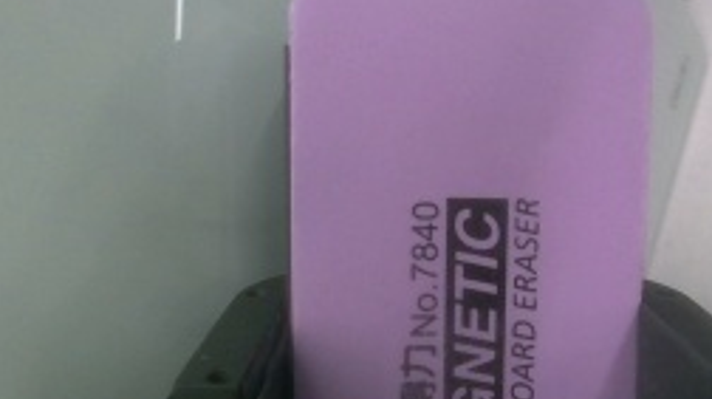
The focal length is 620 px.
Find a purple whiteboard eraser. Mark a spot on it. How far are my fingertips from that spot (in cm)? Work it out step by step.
Where the fingertips would meet: at (448, 324), depth ~ 11.4 cm
Purple whiteboard eraser: at (473, 63), depth ~ 8.3 cm
Ahead = object depth - fingertip depth = 8.3 - 11.4 = -3.1 cm
Right of the fingertips ~ 0.1 cm
Down from the fingertips ~ -3.7 cm
Distance = sqrt(ahead**2 + right**2 + down**2) = sqrt((-3.1)**2 + 0.1**2 + (-3.7)**2) = 4.8 cm
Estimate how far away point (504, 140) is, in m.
0.084
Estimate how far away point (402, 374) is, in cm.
8.4
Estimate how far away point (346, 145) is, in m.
0.082
